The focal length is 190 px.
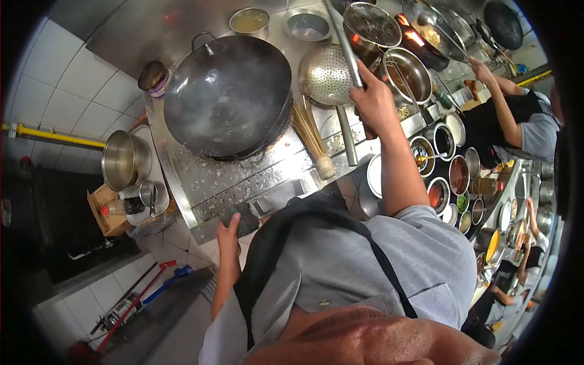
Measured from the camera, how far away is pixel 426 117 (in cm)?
65.0

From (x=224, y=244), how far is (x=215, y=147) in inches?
11.38

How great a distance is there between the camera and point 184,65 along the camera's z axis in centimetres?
51.9

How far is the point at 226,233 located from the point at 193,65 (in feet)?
1.862

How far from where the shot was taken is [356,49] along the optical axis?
0.647m

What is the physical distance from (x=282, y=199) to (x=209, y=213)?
0.989 feet

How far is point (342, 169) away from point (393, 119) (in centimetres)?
38.5

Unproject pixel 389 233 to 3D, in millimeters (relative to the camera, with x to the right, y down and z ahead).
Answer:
(141, 80, 212)

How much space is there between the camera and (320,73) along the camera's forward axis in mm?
647

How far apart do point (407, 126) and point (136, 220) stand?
1356 millimetres

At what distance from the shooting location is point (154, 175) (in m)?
0.708

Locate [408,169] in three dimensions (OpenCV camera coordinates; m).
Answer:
(0.230, -0.008, 0.292)

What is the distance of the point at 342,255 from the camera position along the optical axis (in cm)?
20.9

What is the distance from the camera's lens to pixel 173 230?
1.321m

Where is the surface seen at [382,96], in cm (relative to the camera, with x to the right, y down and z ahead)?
(17.4, -13.6, 27.6)

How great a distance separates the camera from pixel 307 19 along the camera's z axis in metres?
0.771

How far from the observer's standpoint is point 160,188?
71.1cm
